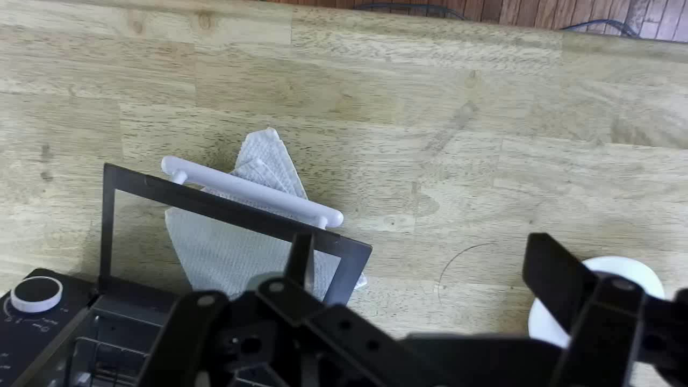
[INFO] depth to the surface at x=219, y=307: 105 millimeters
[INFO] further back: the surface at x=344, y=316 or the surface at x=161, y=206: the surface at x=161, y=206
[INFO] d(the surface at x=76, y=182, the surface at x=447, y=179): 428 millimeters
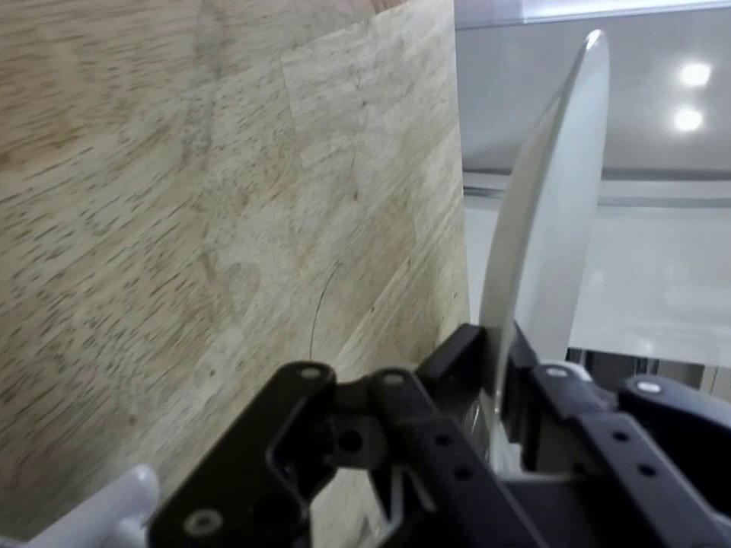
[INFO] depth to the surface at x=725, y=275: 1371 millimeters
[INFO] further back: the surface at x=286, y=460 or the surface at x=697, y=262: the surface at x=697, y=262
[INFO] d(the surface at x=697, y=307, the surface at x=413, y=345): 1244 millimeters
